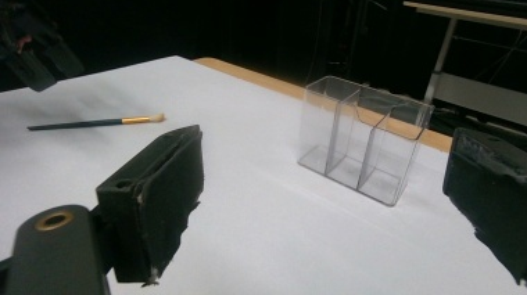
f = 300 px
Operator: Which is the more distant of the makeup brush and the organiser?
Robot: the makeup brush
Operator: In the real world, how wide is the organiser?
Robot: 12.3 centimeters
